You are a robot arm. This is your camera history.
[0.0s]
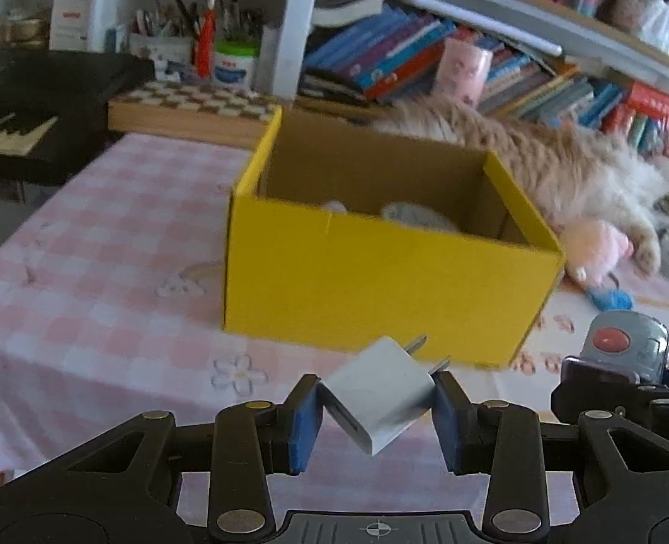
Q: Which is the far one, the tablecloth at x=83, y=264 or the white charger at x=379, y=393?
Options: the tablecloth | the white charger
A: the tablecloth
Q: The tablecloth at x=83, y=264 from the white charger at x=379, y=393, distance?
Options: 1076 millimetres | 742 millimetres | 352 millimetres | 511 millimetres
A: 352 millimetres
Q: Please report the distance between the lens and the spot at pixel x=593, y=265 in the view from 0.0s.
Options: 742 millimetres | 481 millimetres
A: 481 millimetres
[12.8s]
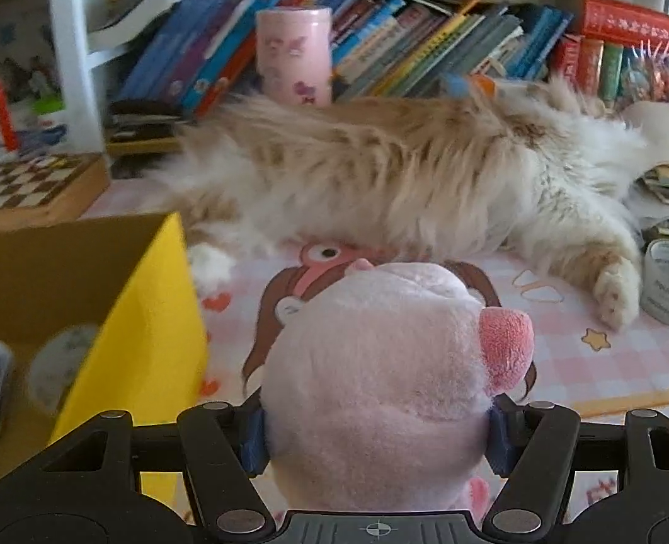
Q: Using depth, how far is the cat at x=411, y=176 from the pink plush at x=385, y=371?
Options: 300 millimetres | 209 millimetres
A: 300 millimetres
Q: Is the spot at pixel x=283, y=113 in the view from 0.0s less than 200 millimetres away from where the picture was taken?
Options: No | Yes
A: No
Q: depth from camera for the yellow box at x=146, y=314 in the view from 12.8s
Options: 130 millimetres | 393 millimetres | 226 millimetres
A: 226 millimetres
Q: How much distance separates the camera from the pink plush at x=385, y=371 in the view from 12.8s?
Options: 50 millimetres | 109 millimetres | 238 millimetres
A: 109 millimetres
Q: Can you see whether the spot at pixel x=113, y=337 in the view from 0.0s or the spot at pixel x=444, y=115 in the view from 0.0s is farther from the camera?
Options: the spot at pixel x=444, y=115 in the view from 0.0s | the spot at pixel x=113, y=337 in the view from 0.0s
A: the spot at pixel x=444, y=115 in the view from 0.0s
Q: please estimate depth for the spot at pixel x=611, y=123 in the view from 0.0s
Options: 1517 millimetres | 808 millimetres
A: 808 millimetres
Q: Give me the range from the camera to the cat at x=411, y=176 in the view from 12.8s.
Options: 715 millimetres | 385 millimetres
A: 385 millimetres
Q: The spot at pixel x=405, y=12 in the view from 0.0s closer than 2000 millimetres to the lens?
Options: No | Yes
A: Yes
